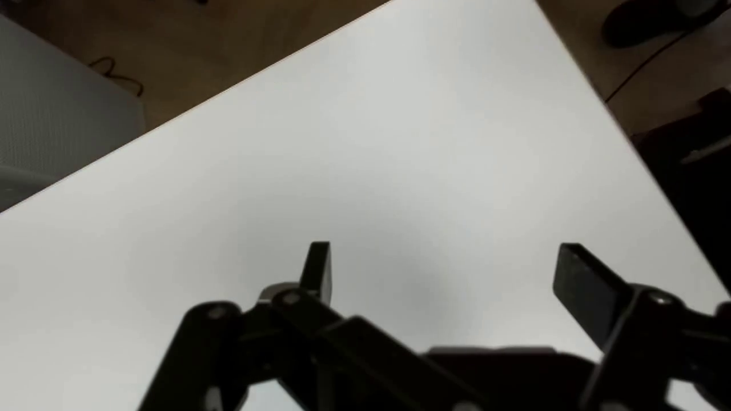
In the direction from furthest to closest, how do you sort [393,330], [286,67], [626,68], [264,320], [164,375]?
[626,68] > [286,67] > [393,330] > [264,320] > [164,375]

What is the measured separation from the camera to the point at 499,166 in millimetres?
385

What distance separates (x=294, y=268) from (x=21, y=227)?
0.943 ft

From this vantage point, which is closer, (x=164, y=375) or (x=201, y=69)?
(x=164, y=375)

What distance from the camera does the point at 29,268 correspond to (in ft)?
1.38

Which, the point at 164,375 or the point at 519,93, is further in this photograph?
the point at 519,93

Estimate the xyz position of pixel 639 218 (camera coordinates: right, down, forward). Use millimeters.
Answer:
(238, 10, 368)

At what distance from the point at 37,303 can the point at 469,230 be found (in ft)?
1.41

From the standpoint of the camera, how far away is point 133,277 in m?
0.41

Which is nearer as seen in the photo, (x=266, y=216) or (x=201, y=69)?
(x=266, y=216)

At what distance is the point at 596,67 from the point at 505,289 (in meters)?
1.00

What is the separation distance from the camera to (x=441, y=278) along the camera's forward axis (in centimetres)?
38.0

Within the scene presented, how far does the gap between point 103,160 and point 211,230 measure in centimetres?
13.7

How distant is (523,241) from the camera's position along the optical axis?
376 millimetres

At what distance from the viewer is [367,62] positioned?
40.9 centimetres

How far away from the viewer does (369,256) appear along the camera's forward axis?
388 mm

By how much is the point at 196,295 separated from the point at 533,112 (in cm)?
36.1

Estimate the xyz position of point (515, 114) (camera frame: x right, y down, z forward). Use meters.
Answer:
(0.137, -0.086, 0.389)

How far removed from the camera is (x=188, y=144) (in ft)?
1.37

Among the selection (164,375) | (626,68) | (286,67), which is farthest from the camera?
(626,68)

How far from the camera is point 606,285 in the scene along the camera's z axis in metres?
0.13

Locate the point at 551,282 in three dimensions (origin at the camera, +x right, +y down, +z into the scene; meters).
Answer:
(0.162, 0.066, 0.370)

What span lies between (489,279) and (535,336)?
62 mm
